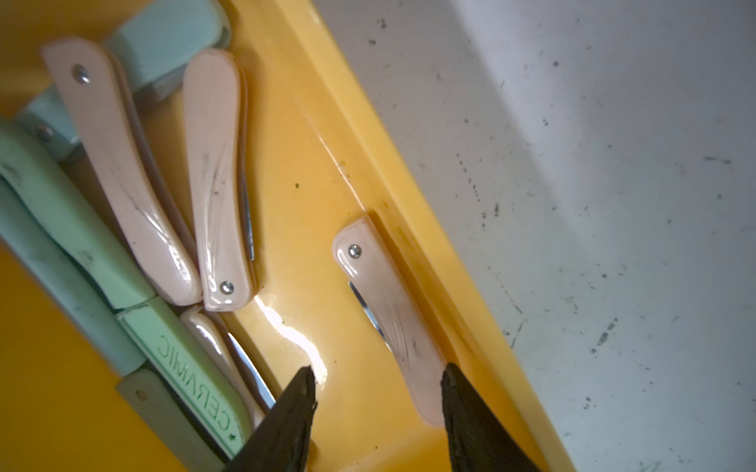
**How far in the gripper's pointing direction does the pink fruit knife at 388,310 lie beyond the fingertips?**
27 mm

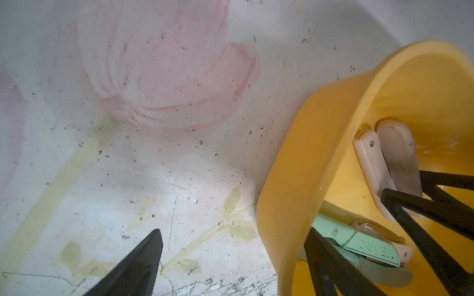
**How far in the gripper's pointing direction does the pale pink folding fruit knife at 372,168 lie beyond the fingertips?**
60 mm

